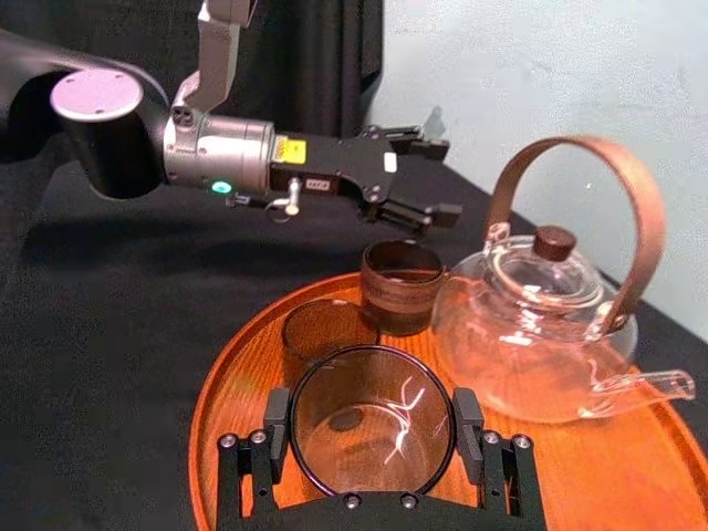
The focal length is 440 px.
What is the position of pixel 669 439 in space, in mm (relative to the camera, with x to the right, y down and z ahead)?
(219, 117, 302)

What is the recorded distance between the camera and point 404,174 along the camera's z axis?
71.1 cm

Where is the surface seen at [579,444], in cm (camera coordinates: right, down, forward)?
(15.3, 11.8, 29.6)

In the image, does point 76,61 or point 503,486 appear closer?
point 503,486

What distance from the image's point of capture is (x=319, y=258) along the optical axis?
48.0 centimetres

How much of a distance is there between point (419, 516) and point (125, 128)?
0.989 ft

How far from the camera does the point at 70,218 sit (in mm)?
524

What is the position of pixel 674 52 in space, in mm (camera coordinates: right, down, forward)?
(292, -202, 397)

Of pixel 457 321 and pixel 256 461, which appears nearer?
pixel 256 461

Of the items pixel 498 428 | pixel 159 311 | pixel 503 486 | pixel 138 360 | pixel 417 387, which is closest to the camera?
pixel 503 486

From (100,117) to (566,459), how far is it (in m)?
0.385

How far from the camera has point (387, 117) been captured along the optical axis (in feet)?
3.175

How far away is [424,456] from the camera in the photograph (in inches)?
7.39

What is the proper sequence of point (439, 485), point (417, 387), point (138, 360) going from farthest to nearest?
point (138, 360) > point (439, 485) > point (417, 387)

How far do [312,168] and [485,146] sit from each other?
1.396ft

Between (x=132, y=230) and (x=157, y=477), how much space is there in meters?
0.331

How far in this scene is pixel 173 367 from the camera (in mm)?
335

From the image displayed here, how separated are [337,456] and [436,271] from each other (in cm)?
21.4

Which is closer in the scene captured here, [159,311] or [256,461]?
[256,461]

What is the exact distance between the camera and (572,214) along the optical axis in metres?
0.534

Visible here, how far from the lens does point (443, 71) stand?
74.3 centimetres

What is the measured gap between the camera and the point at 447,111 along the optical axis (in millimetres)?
751

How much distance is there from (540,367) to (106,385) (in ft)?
1.003
